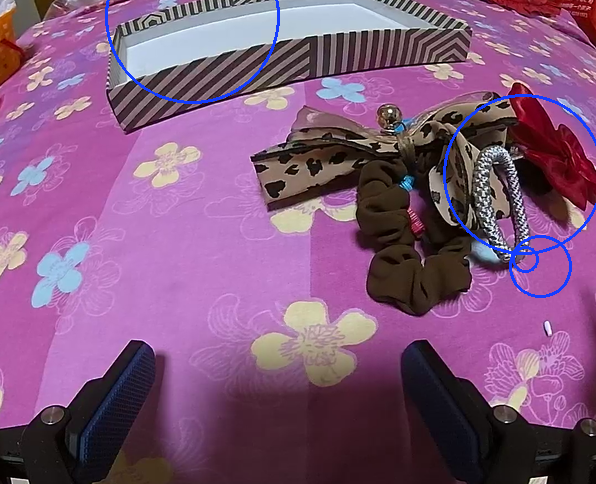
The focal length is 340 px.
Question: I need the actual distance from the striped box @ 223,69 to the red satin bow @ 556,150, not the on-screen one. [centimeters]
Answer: 21.9 centimeters

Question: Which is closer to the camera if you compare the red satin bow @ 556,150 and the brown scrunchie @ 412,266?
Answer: The brown scrunchie

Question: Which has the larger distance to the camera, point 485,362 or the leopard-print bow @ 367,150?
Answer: The leopard-print bow @ 367,150

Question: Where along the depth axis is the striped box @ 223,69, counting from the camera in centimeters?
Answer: 21.0 centimeters

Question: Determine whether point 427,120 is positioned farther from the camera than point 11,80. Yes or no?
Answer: No

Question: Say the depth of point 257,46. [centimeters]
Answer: 20.5 centimeters

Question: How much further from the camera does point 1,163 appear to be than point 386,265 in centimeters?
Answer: 8.4 centimeters

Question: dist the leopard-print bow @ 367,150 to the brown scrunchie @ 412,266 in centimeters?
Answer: 5.7 centimeters

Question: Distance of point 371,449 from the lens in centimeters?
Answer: 9.9 centimeters

